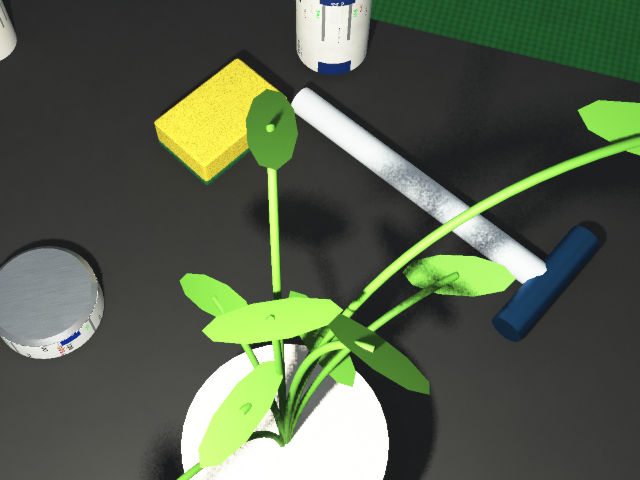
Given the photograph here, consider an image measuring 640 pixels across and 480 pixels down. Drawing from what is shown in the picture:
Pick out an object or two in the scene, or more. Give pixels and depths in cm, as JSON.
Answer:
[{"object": "hammer", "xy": [474, 232], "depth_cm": 75.3}, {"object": "can", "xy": [48, 302], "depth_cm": 70.5}]

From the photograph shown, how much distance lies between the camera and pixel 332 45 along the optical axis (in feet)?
2.66

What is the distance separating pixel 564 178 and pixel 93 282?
409 millimetres

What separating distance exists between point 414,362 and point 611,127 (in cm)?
39.7

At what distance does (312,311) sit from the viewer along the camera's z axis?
387mm

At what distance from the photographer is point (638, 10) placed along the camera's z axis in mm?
2058

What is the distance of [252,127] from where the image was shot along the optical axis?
0.38 metres

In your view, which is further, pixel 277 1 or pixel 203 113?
pixel 277 1

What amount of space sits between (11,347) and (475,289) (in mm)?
406

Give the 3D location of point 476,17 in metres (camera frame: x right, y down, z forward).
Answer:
(0.346, -0.492, 2.041)

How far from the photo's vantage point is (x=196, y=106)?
794 millimetres

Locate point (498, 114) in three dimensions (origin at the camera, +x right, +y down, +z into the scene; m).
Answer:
(0.162, -0.114, 0.836)

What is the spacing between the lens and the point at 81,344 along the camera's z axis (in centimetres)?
72.0

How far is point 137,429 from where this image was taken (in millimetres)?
696

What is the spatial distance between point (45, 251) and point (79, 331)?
7.2cm

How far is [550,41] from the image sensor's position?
2.01 meters

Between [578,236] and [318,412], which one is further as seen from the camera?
[578,236]

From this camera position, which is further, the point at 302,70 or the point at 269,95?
the point at 302,70
